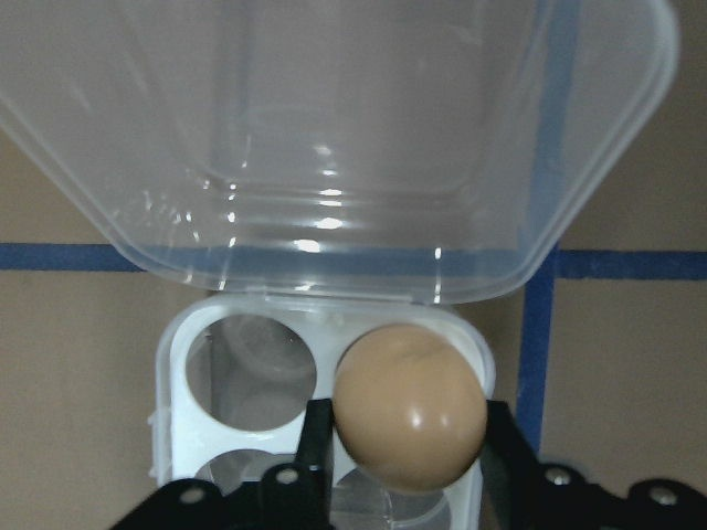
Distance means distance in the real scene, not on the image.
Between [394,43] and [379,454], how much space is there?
0.121 m

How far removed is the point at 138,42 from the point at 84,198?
0.056 m

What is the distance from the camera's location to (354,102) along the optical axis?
0.165m

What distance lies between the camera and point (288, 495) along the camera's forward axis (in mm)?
104

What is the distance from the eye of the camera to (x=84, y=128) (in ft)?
0.565

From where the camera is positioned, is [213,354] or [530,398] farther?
[530,398]

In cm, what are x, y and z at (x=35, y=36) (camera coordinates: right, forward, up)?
(-10.5, 16.5, 7.4)

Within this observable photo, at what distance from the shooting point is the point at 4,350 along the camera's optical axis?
0.190m

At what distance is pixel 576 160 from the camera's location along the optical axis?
167 millimetres

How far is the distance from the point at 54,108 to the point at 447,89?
0.429 feet

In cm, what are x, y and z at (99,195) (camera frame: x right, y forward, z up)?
(-8.9, 17.7, 2.4)

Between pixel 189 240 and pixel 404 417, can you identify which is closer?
pixel 404 417

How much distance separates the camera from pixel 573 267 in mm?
175

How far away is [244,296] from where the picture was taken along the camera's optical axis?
148 millimetres

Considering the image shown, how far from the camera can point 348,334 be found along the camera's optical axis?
142 mm

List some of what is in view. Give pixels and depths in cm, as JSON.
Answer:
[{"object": "brown egg", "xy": [409, 402], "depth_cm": 11.9}]

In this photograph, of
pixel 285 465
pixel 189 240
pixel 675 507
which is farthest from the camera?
pixel 189 240

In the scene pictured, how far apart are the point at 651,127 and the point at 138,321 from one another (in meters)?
0.187
